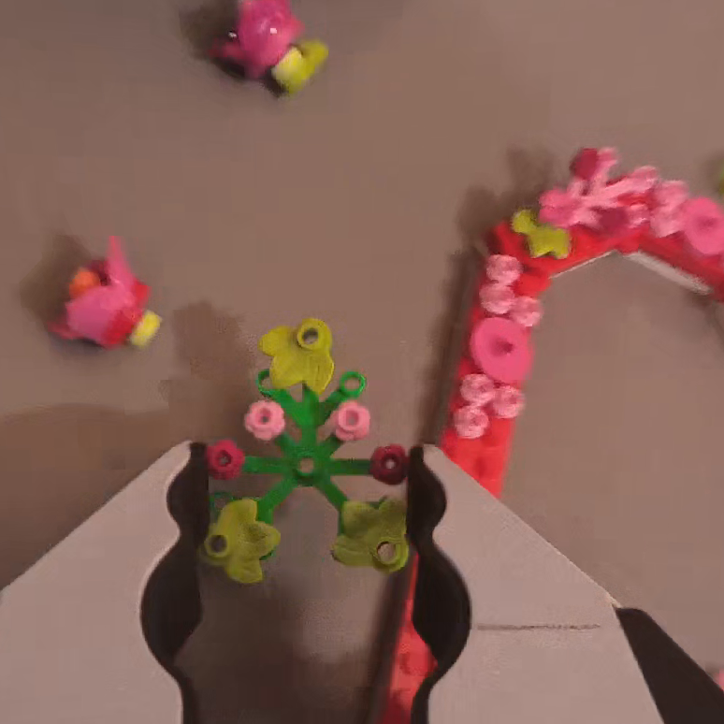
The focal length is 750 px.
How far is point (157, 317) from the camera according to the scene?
0.16m

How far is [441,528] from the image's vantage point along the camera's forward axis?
0.11 meters

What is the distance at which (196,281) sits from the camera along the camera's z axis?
0.17 meters

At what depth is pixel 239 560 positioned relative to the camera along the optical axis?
0.437 ft

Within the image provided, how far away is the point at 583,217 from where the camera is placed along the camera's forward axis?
20.2cm

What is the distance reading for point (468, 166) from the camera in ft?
0.69

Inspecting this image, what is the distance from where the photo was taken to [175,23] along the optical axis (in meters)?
0.20
